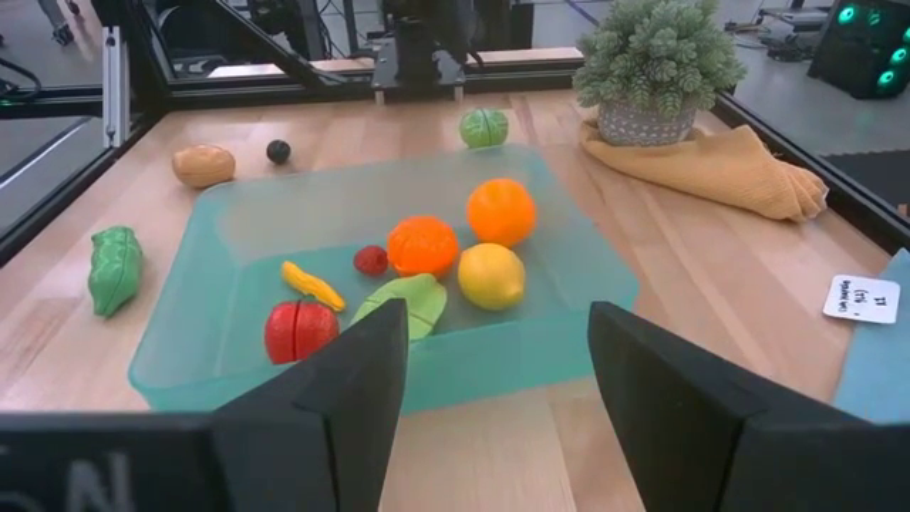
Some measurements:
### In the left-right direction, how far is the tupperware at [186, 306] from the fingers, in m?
left: 0.164 m

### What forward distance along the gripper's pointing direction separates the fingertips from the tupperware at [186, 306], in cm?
13.9 cm

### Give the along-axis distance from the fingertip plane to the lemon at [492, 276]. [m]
0.177 m

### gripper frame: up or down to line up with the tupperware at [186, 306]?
down

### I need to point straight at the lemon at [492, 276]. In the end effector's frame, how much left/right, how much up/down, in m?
right: 0.014 m / down: 0.063 m

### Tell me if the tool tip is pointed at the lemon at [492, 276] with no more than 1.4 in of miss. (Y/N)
N

